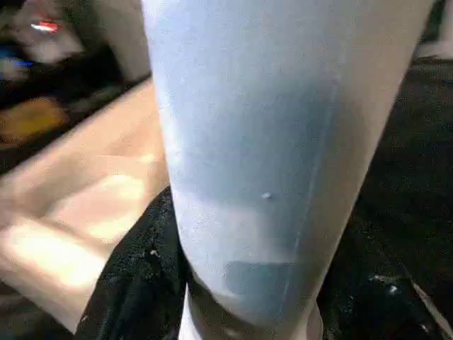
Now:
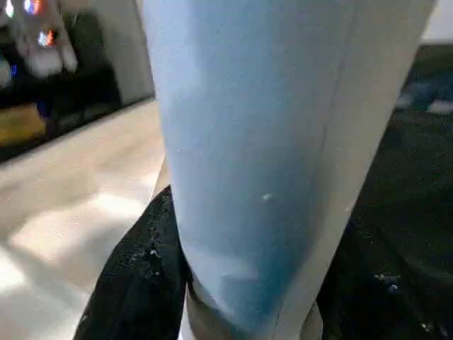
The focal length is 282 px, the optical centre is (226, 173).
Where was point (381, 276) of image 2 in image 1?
on the gripper
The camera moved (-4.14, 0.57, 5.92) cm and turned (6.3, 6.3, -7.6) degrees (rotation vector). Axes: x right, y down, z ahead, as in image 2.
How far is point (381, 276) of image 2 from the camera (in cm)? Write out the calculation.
Match in image 1: it moves with the camera, so can't triangulate
Estimated depth ~ 6.1 cm
